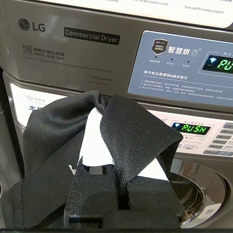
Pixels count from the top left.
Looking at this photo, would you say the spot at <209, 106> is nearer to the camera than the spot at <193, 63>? No
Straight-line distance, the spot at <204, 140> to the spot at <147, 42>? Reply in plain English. Estimated: 24.7 cm.
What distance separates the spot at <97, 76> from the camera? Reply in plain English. It's roughly 32.2 cm from the lens.
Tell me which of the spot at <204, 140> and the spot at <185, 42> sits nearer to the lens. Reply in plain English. The spot at <185, 42>, by the look of it.
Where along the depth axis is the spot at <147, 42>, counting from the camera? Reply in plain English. Maybe 28.2 cm.
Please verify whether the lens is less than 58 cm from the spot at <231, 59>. Yes
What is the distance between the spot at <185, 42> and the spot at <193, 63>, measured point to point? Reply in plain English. 3.6 cm or so.
